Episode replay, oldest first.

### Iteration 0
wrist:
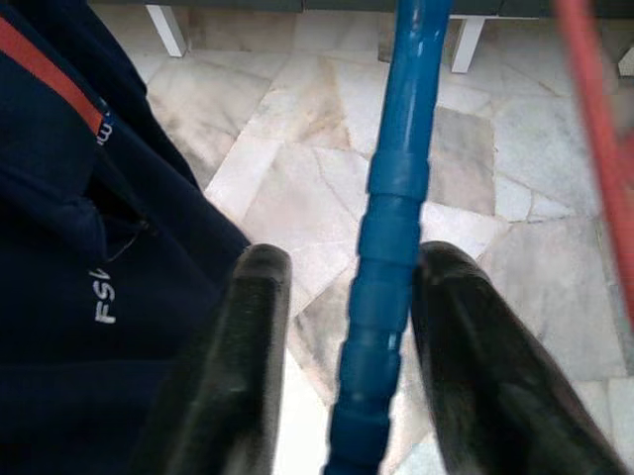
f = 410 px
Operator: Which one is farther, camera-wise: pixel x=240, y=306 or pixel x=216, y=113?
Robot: pixel x=216, y=113
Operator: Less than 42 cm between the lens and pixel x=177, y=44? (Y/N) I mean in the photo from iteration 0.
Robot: N

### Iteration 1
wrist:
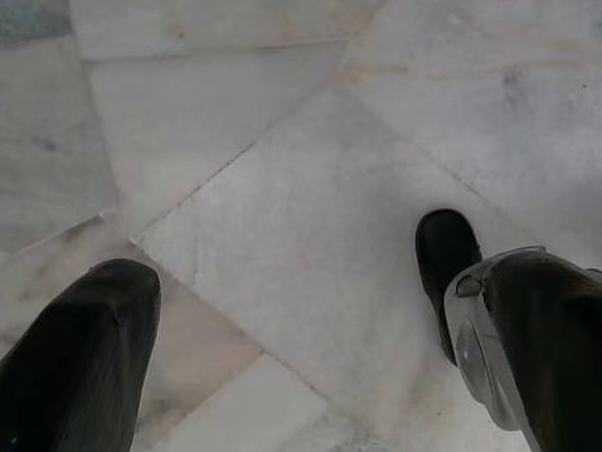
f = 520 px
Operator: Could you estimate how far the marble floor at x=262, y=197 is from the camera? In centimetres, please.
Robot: 65.5 cm
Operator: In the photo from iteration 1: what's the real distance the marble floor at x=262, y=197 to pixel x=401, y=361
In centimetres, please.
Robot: 27.3 cm
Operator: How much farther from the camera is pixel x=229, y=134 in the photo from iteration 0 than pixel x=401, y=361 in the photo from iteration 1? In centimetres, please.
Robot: 32.1 cm
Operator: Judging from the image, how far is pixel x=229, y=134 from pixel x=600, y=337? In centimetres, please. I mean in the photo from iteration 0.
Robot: 88.5 cm
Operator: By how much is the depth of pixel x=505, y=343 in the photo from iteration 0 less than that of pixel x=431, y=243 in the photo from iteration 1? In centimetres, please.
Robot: 54.5 cm
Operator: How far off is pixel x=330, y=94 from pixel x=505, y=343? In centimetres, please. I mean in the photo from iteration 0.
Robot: 99.1 cm
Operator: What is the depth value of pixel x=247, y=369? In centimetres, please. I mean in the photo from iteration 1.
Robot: 67.8 cm
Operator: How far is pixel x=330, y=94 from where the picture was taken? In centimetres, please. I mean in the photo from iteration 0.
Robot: 98.7 cm
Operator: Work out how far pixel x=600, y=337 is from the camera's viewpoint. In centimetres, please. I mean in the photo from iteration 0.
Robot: 74.9 cm
